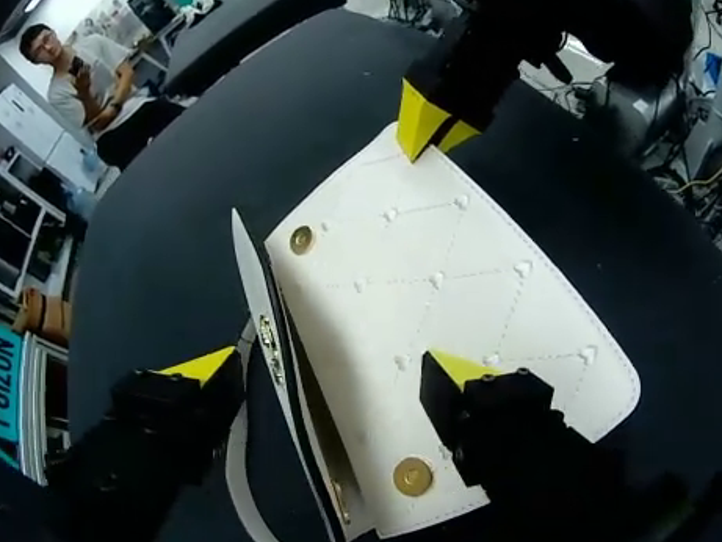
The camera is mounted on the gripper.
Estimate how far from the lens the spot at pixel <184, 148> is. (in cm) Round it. 45 cm
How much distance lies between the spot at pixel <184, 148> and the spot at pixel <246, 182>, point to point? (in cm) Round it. 22 cm
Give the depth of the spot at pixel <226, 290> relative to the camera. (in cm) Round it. 27 cm
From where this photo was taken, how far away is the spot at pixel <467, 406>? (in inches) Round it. 3 in
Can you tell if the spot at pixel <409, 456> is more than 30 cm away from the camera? no
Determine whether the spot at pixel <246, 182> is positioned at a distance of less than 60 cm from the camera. yes
